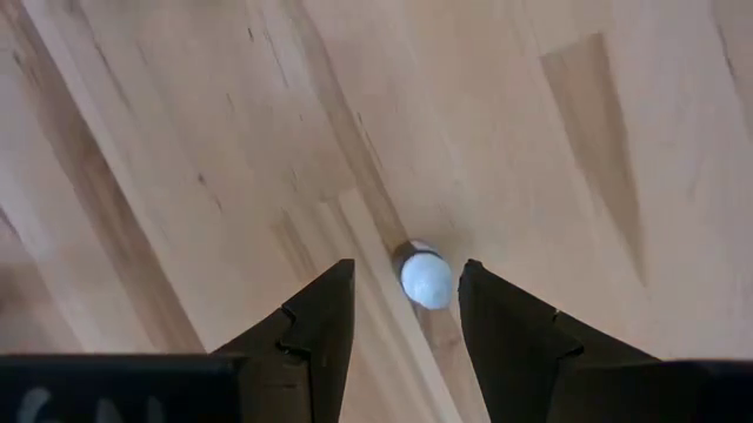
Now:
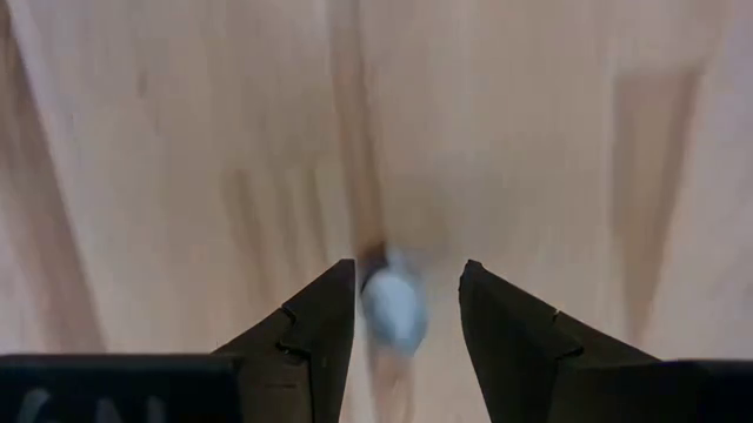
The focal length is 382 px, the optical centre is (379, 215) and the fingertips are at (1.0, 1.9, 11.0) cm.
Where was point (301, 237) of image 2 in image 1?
[340, 245]
